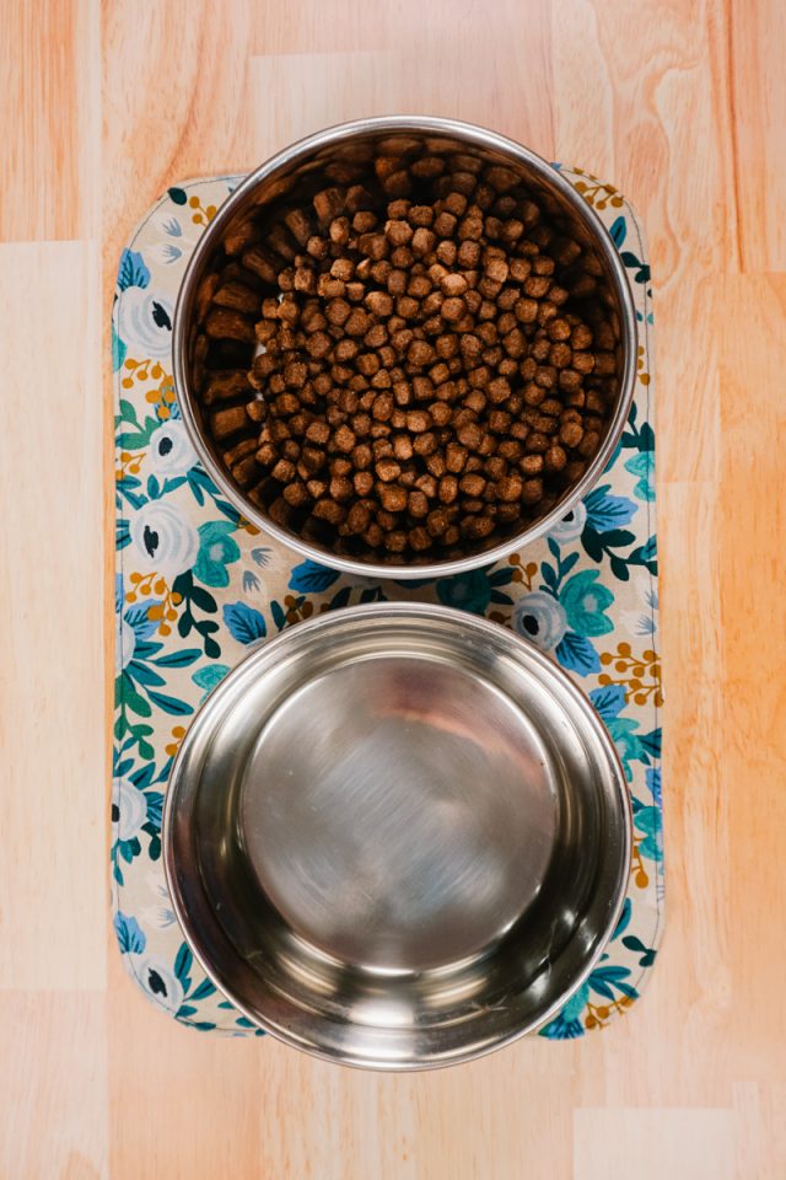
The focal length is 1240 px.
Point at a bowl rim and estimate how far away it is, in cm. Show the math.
Pixel: (249, 671)
Edges: (161, 837), (629, 815)
Apparent size = √((629 − 161)² + (837 − 815)²) = 469 px
Physical size ≈ 17.6 cm
Distance from the camera = focal length × physical size / apparent size = 1240 × 17.6 / 469 = 46.5 cm
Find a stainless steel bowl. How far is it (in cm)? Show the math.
Pixel: (396, 836)
Edges: (167, 795), (624, 880)
Apparent size = √((624 − 167)² + (880 − 795)²) = 465 px
Physical size ≈ 18.7 cm
Distance from the camera = focal length × physical size / apparent size = 1240 × 18.7 / 465 = 49.9 cm
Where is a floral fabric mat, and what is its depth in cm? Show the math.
Pixel: (265, 593)
Edges: (118, 457), (658, 820)
Apparent size = √((658 − 118)² + (820 − 457)²) = 651 px
Physical size ≈ 26.7 cm
Distance from the camera = focal length × physical size / apparent size = 1240 × 26.7 / 651 = 50.9 cm
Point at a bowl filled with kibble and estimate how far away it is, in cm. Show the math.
Pixel: (405, 346)
Edges: (181, 408), (626, 283)
Apparent size = √((626 − 181)² + (408 − 283)²) = 462 px
Physical size ≈ 17.7 cm
Distance from the camera = focal length × physical size / apparent size = 1240 × 17.7 / 462 = 47.5 cm
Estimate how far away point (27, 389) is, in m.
0.525
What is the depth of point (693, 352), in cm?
51.2
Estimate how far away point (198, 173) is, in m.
0.518
